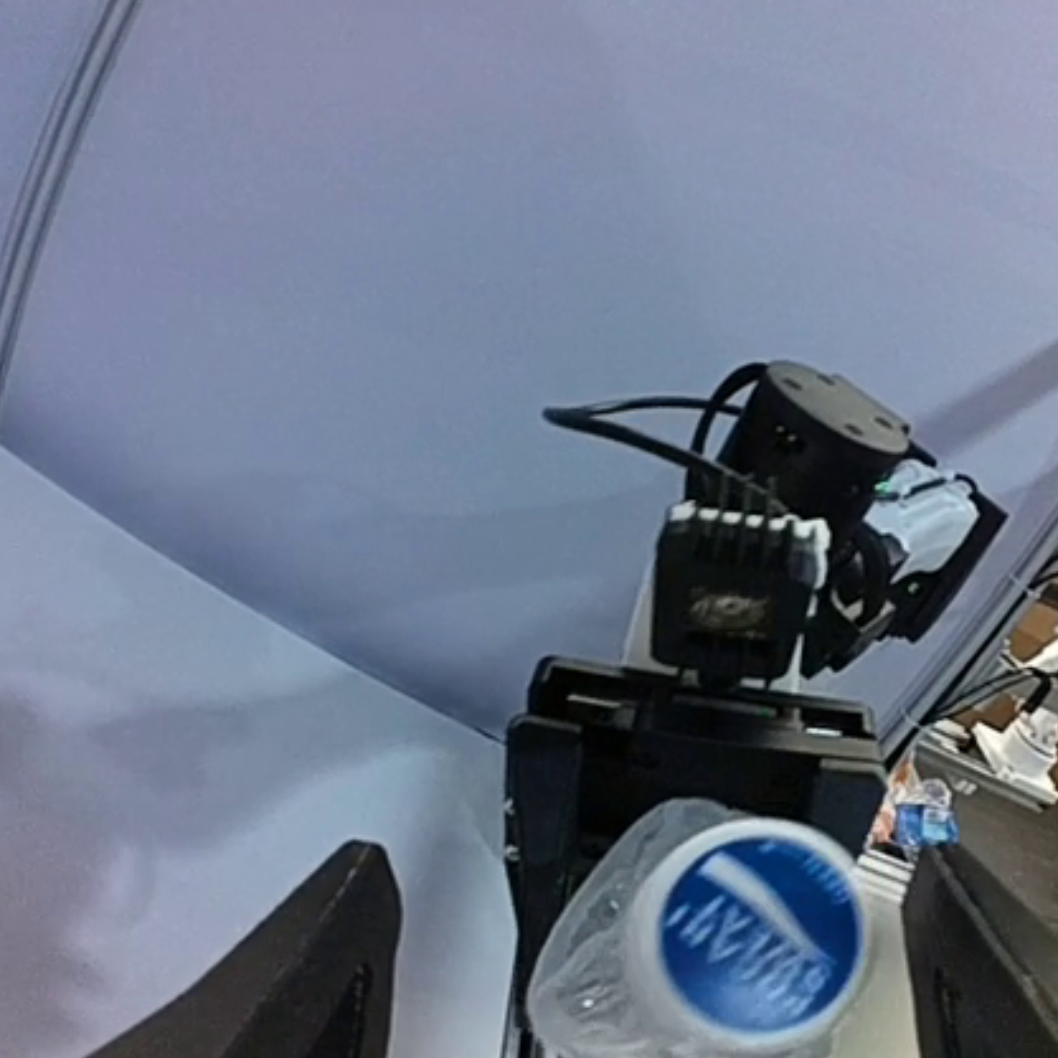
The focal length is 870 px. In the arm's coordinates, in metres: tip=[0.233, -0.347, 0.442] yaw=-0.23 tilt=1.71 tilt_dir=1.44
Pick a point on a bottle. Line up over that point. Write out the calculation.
Bottle: at (709, 947)
Spot straight below the gripper: (651, 895)
Error right in the image ~ 0.007 m
Error up in the image ~ -0.007 m
Image right, in the arm's axes = (cos(yaw), sin(yaw)) = (cos(-0.23), sin(-0.23)) = (0.974, -0.228)
Image up, in the arm's axes = (-sin(yaw), cos(yaw)) = (0.228, 0.974)
Move = error right * image right + error up * image up = 0.007 * (0.974, -0.228) + (-0.007) * (0.228, 0.974) = (0.005, -0.008) m
Goal = tip + move = (0.233, -0.347) + (0.005, -0.008) = (0.238, -0.355) m
Distance to move = sqrt(0.005**2 + (-0.008)**2) = 0.009 m
Lined up before moving (within 0.02 m)? 0.009 < 0.02, so yes
